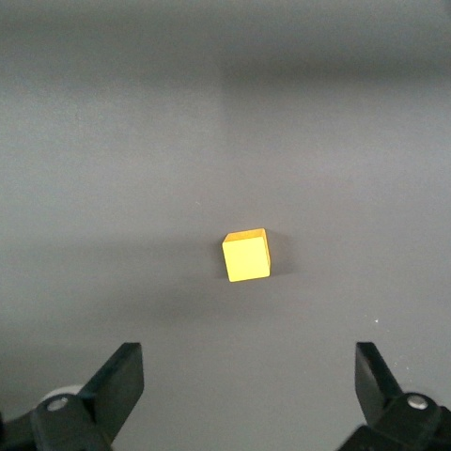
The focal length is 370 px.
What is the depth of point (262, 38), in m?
0.43
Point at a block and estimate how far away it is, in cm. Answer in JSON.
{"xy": [245, 255], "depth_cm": 43.1}
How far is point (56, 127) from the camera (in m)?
0.46
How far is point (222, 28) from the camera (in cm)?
43.3
